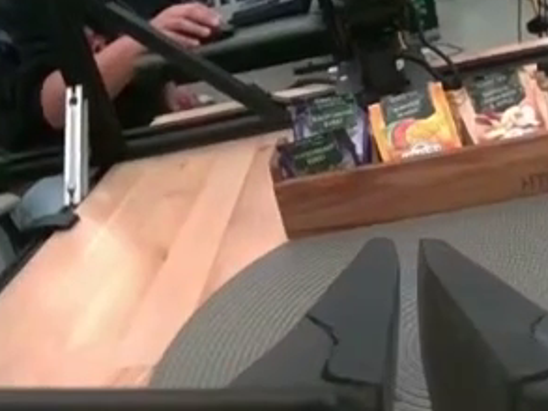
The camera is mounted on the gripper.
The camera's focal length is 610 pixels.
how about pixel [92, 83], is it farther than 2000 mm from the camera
no
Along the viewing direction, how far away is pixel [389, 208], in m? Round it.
0.48 m
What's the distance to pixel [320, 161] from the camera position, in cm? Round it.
49 cm
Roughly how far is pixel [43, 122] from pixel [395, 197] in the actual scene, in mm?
582 mm
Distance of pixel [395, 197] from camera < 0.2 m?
no
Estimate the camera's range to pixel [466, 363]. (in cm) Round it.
8 cm
